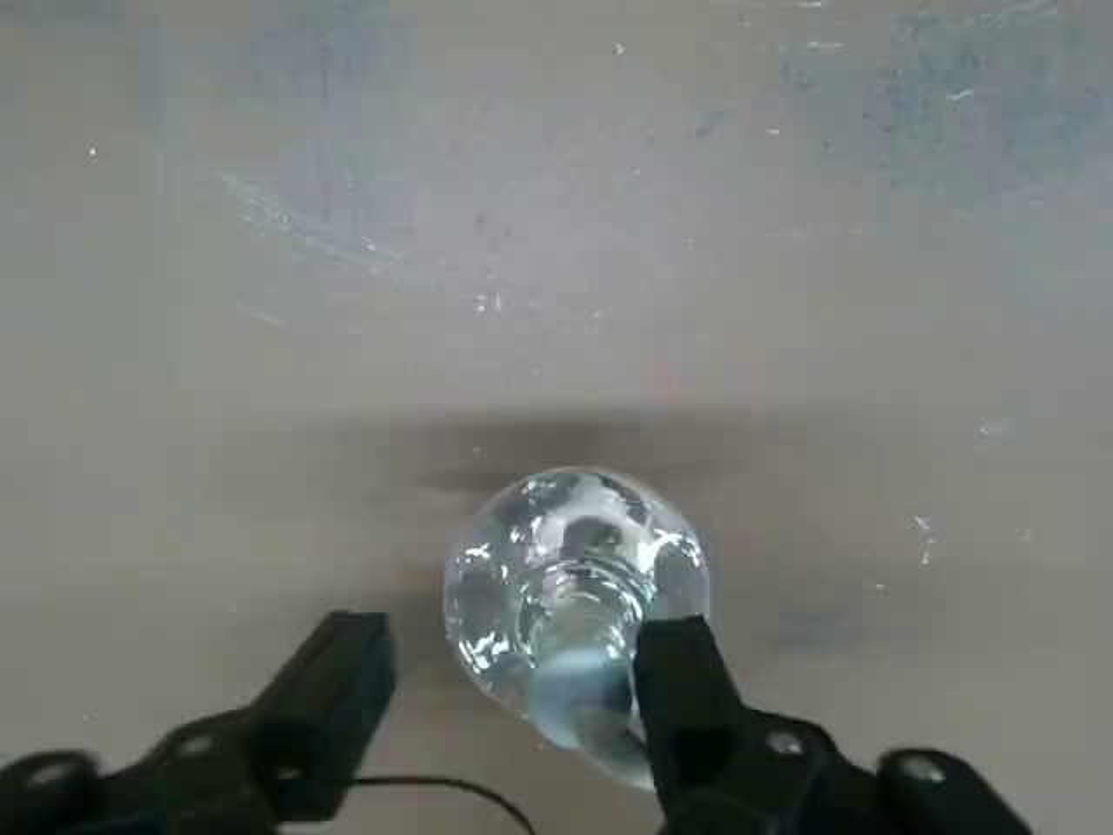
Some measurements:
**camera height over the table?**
about 231 millimetres

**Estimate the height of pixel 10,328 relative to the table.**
about 0 millimetres

